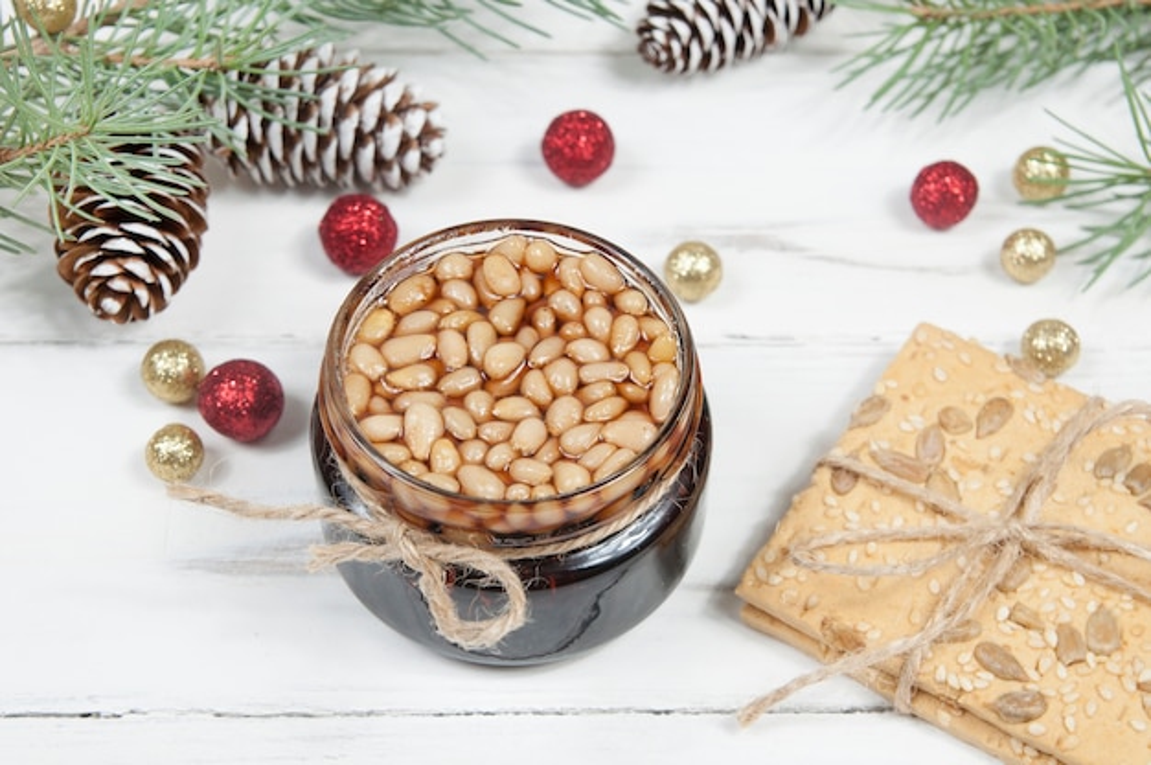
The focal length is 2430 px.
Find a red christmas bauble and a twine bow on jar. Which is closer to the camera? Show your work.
Red christmas bauble: pixel (241, 399), depth ≈ 53.4 cm
Twine bow on jar: pixel (433, 552), depth ≈ 46.7 cm
Depths: 46.7 < 53.4
Closer: twine bow on jar
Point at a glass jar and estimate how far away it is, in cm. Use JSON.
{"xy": [572, 526], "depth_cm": 46.7}
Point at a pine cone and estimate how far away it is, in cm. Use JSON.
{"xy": [331, 125], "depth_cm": 57.2}
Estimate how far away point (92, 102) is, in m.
0.519
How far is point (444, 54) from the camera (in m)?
0.615
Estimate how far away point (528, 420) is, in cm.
47.9
